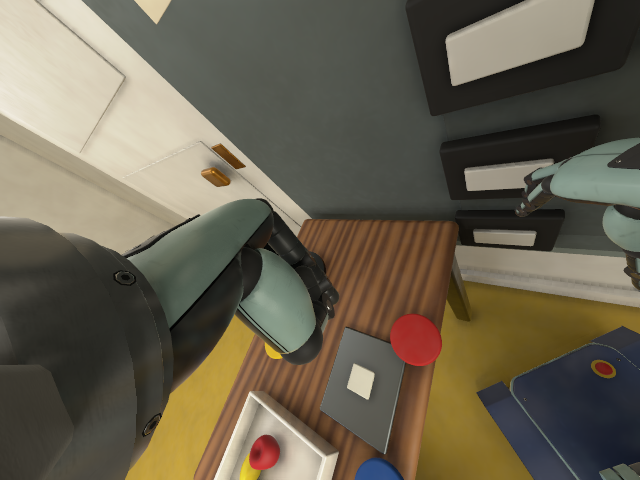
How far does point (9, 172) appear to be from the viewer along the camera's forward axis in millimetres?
2003

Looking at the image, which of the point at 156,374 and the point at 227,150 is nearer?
the point at 156,374

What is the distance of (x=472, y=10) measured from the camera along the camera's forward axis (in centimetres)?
22.8

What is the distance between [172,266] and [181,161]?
99.0cm

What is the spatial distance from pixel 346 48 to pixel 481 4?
164 millimetres

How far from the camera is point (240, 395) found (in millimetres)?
629

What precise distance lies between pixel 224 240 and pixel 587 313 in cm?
135.8

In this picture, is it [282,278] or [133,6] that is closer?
[282,278]

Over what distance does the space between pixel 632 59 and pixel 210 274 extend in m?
0.436

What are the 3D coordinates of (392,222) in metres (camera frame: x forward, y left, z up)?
(0.627, -0.198, 0.048)

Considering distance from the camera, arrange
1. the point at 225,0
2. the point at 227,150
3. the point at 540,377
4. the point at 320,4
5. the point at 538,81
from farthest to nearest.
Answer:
1. the point at 540,377
2. the point at 227,150
3. the point at 225,0
4. the point at 320,4
5. the point at 538,81

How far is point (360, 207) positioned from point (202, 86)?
48.7cm

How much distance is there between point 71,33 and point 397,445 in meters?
1.041

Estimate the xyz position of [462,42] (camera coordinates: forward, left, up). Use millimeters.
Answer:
(244, -151, 210)

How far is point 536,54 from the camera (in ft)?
0.761

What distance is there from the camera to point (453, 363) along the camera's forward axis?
3.378ft

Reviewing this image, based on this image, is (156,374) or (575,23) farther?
(575,23)

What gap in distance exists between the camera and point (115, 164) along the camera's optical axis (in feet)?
3.976

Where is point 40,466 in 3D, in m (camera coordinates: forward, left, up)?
(0.019, 0.023, -0.019)

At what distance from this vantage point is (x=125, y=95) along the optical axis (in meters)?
0.631

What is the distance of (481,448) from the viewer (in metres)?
0.866

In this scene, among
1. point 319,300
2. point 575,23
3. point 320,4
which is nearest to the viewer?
point 319,300

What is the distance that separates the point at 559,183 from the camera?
0.650ft
